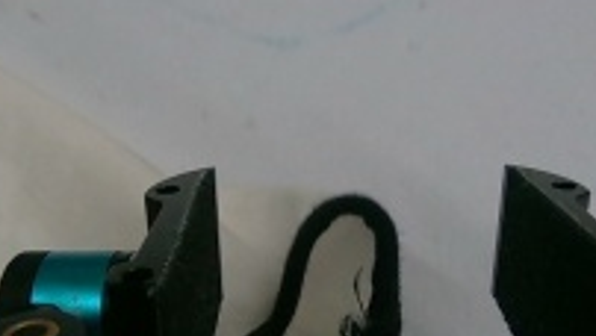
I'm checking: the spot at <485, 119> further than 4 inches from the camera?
yes
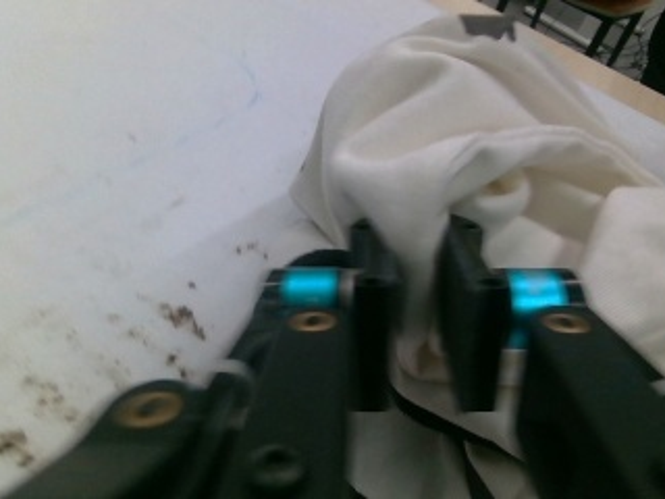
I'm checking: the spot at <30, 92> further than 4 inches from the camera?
yes
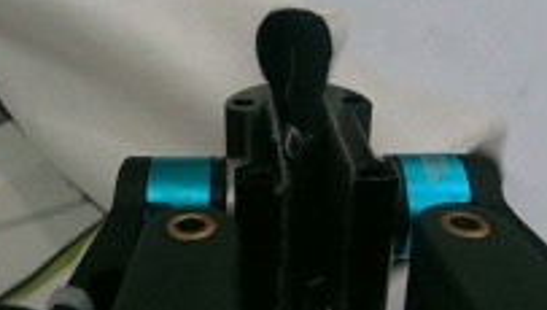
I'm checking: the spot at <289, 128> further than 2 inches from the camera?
yes
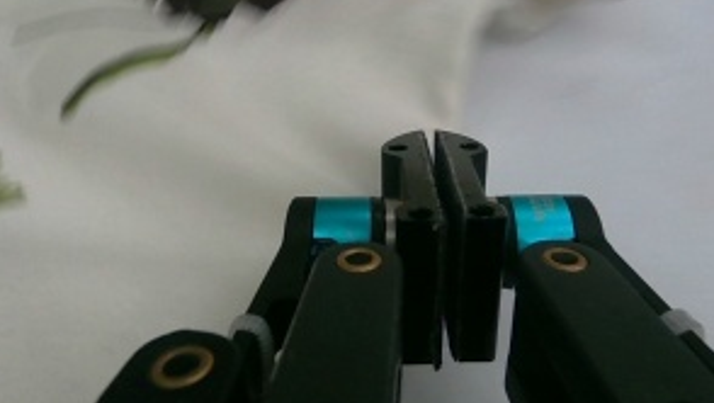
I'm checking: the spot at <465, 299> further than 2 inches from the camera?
yes
